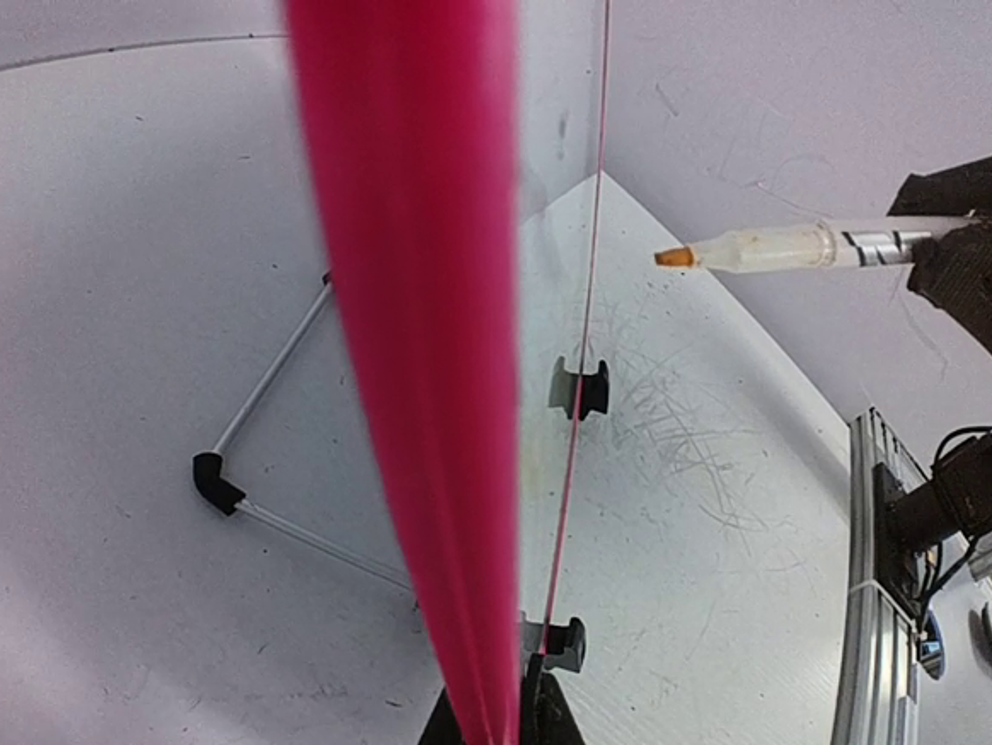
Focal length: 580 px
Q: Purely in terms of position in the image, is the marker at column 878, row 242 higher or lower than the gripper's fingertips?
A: higher
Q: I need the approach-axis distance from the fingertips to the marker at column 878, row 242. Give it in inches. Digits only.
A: 1.5
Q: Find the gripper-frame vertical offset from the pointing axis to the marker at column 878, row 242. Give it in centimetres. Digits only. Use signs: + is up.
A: 7.4
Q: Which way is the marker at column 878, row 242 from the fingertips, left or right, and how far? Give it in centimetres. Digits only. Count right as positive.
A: 7.3
